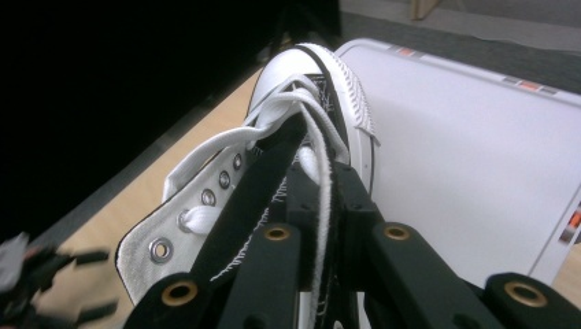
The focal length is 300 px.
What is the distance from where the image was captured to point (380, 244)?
0.217ft

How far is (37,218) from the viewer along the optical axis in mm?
1015

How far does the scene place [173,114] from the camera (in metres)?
1.221

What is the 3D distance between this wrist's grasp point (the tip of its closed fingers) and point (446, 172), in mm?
145

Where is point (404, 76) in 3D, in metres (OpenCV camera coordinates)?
(0.105, -0.081, 0.271)

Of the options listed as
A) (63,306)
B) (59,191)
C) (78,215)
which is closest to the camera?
(63,306)

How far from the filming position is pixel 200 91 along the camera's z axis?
4.182 ft

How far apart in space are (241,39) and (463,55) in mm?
1000

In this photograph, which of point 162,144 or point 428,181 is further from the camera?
point 162,144

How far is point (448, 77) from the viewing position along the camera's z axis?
25.9 centimetres

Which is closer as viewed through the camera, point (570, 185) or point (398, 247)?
point (398, 247)

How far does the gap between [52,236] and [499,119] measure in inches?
56.49

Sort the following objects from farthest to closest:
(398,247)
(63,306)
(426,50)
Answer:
(426,50), (63,306), (398,247)

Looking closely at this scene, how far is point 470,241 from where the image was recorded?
18.4 centimetres

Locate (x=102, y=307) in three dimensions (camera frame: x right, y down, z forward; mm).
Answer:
(-223, 170, 351)

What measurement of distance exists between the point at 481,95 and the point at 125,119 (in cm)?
112.0

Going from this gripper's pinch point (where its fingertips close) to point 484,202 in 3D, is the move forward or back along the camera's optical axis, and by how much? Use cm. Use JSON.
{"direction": "forward", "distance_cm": 8.3}

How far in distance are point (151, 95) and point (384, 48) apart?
39.92 inches

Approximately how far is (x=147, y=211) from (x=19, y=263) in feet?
0.560

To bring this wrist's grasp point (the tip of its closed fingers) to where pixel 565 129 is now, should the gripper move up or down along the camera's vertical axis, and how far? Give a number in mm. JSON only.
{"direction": "up", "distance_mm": 31}

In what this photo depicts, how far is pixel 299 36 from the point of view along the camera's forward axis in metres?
1.487

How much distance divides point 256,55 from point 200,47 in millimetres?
329

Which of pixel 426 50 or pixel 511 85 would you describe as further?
pixel 426 50

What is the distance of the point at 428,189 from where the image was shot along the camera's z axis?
210 mm

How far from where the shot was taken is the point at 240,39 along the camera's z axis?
1.300 m

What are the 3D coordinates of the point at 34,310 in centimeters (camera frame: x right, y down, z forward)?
(-28.2, 16.2, 32.8)

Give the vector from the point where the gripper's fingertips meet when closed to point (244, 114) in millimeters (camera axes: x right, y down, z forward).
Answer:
(-94, -100, 449)
